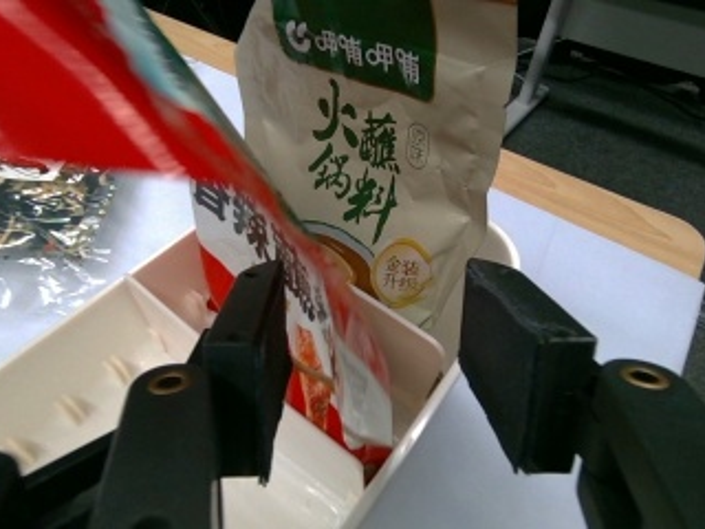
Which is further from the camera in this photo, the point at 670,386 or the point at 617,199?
the point at 617,199

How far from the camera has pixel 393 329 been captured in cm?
19.2

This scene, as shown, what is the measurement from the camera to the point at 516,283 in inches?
3.53

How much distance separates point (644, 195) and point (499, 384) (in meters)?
1.552

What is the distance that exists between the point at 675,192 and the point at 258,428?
165.1cm

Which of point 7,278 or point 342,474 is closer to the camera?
point 342,474

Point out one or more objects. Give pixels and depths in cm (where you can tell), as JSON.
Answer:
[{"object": "bin", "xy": [34, 386], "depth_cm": 19.0}, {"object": "red packet", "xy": [287, 254]}]

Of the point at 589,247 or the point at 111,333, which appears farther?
the point at 589,247

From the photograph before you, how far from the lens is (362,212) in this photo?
0.205 meters

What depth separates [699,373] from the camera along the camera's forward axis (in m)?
1.024

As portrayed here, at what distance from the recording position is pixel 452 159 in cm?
16.6

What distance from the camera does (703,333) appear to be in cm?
109.1

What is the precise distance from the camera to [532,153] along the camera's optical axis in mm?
1494

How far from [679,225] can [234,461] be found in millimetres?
389

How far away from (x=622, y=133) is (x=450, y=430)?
5.455 ft

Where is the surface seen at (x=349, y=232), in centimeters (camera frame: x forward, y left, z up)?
(21.1, 0.2, 1.4)

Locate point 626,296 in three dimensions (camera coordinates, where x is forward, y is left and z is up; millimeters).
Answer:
(287, -161, -19)

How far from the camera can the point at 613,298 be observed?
28.6 centimetres
